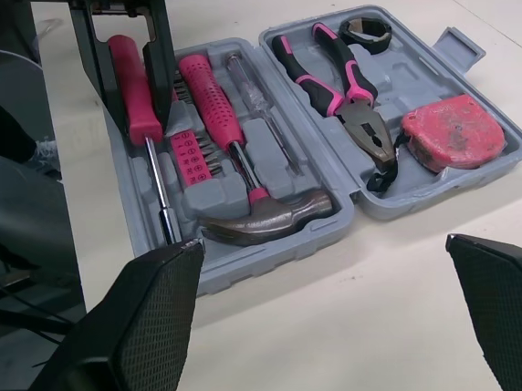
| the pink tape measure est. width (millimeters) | 61 |
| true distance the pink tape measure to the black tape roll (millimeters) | 150 |
